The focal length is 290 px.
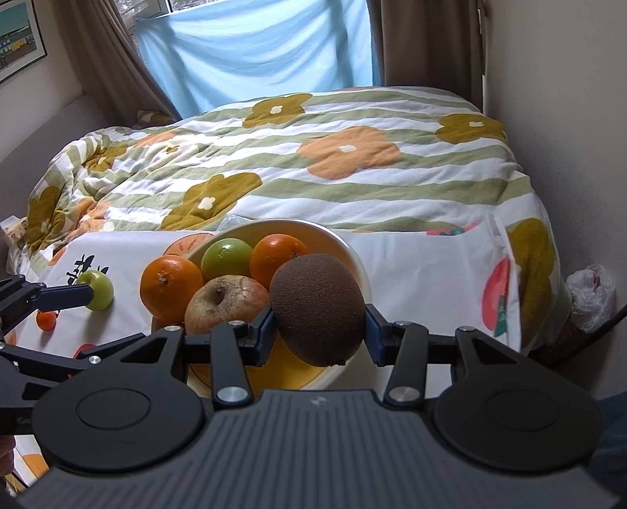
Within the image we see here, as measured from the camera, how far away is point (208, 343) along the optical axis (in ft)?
0.290

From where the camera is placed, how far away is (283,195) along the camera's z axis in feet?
2.267

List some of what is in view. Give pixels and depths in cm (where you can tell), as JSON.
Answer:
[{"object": "plastic bag", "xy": [591, 294]}, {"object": "small mandarin", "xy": [46, 320]}, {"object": "brown kiwi", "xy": [317, 309], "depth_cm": 11.8}]

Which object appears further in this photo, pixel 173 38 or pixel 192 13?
pixel 173 38

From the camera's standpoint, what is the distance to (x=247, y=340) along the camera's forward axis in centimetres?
9.8

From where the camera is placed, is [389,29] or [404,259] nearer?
[404,259]

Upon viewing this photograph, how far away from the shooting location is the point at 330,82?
4.521 ft

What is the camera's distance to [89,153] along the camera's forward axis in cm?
101.5

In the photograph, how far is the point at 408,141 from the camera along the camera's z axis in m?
0.778

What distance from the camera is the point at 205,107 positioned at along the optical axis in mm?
1523

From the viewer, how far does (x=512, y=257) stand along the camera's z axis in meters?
0.218

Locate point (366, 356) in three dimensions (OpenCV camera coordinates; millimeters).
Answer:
(40, 92, 220)

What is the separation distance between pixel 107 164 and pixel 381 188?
1.195 metres

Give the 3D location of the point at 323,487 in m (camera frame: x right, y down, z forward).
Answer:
(0.001, 0.039, 0.034)

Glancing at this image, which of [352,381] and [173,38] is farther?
[173,38]

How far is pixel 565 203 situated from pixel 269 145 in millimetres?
932

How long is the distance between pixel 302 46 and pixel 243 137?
27.08 inches

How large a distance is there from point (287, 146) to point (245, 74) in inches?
33.60
